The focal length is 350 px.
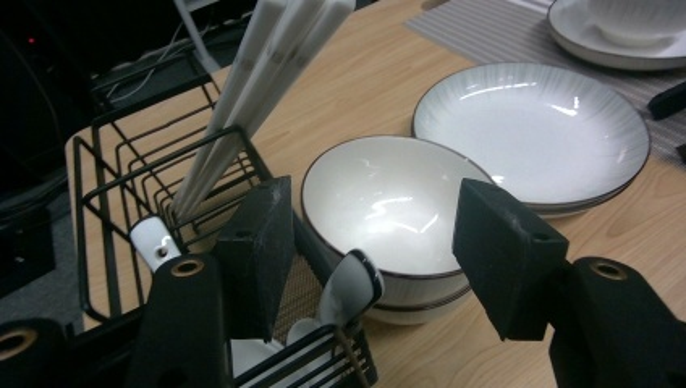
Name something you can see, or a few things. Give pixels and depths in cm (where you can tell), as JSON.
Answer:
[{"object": "wire basket", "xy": [122, 170]}, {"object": "white ceramic spoon", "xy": [348, 285], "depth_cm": 11.0}]

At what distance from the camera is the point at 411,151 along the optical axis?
0.238 meters

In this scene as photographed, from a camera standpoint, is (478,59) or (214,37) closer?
(478,59)

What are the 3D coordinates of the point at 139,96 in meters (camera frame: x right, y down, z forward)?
(-0.980, -0.477, 1.686)

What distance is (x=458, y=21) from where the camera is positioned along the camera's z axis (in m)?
0.493

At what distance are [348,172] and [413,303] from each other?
0.091 metres

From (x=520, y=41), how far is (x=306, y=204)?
0.399 meters

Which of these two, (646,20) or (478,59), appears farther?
(478,59)

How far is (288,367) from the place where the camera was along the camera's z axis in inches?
3.95

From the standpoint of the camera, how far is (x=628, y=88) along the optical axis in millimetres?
357

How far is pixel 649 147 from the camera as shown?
257 millimetres

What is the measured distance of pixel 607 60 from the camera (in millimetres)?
353

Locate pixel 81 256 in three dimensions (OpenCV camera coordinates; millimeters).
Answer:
(-99, 23, 133)

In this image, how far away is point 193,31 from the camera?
167.2 cm

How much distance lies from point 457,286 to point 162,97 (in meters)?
0.217

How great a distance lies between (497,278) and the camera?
0.082 m

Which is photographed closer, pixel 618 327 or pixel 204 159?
pixel 618 327

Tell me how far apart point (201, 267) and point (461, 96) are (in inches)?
13.29
